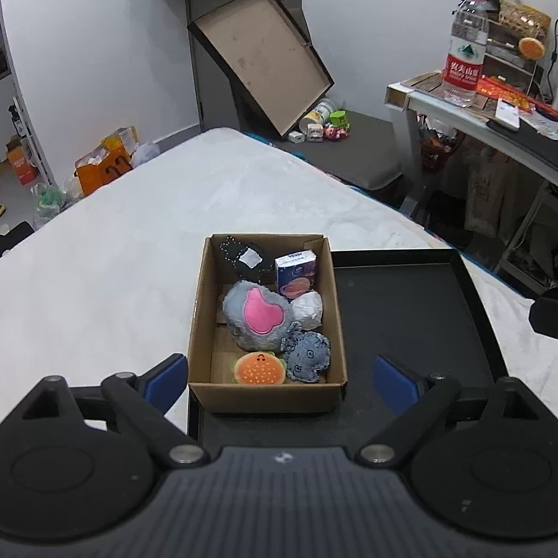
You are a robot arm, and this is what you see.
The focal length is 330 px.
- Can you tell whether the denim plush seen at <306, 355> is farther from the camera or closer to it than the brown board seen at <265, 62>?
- Closer.
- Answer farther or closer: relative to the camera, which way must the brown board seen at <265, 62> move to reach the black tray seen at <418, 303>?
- Closer.
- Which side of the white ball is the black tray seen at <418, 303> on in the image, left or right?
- Right.
